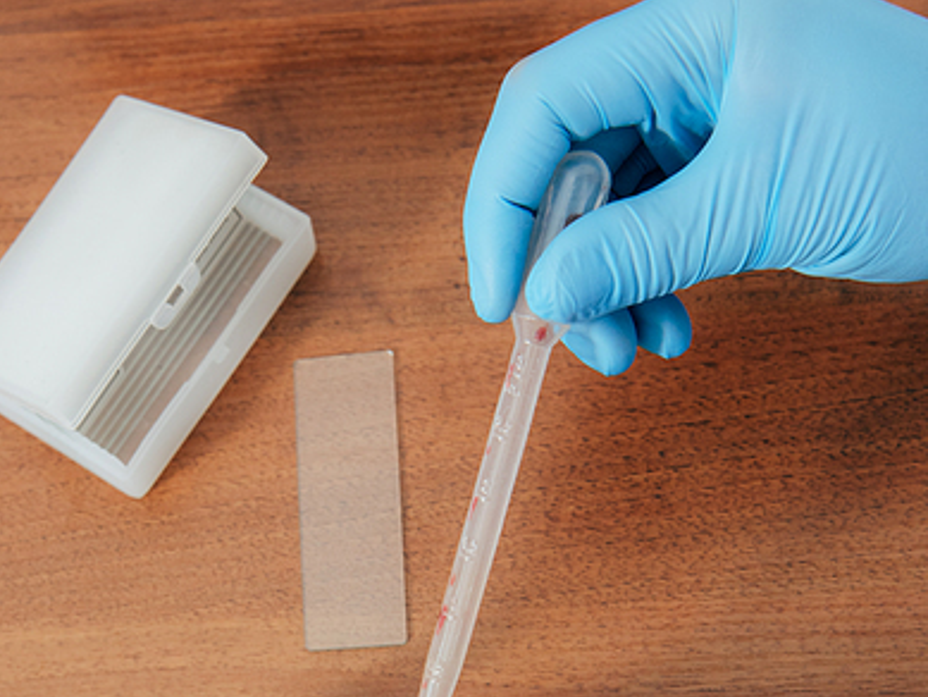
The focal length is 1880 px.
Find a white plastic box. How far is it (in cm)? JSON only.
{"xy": [132, 292], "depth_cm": 40.8}
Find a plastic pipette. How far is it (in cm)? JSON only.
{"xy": [492, 480], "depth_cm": 39.8}
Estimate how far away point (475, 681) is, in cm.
41.6
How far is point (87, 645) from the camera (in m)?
0.43
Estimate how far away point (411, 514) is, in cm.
42.4
